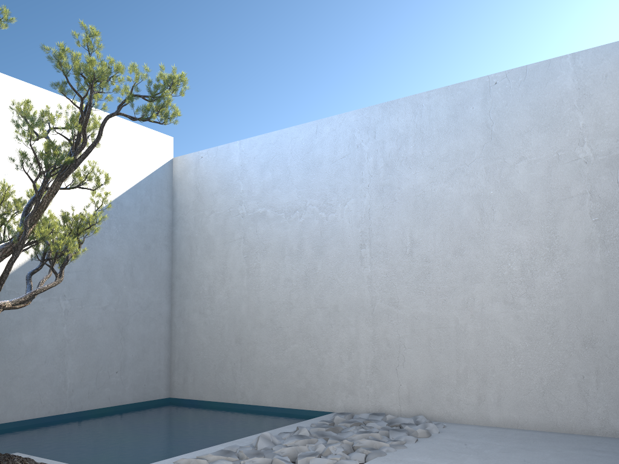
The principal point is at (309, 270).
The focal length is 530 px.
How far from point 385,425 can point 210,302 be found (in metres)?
2.51

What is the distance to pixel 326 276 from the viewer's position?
16.3ft

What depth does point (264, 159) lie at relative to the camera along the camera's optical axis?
5.49 meters

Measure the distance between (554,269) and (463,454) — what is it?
1568 millimetres

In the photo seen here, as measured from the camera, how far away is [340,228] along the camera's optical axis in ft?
16.1

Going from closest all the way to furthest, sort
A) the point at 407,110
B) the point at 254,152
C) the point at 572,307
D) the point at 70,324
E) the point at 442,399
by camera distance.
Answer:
the point at 572,307
the point at 442,399
the point at 407,110
the point at 70,324
the point at 254,152

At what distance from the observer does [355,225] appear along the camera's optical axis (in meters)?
4.84

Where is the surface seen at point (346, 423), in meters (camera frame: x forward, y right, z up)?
(4.07, 0.28, -1.16)

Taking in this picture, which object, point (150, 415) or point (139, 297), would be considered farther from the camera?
point (139, 297)

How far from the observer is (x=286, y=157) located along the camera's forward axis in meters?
5.33

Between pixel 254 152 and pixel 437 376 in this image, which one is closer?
pixel 437 376

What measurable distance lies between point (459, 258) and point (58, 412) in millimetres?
3807

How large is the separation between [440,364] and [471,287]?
669 mm

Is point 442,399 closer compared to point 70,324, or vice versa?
point 442,399

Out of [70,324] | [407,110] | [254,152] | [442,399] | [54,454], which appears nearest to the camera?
[54,454]

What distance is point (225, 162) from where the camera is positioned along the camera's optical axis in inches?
228

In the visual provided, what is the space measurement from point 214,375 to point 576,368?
11.3 feet

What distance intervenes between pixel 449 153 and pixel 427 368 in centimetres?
177

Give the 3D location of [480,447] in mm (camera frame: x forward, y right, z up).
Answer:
(3375, 1082, -1115)

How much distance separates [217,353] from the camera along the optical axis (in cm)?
563

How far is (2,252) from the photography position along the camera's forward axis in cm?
284

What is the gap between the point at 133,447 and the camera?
146 inches

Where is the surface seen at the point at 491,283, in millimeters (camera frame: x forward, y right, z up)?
(4132, 1409, -95)
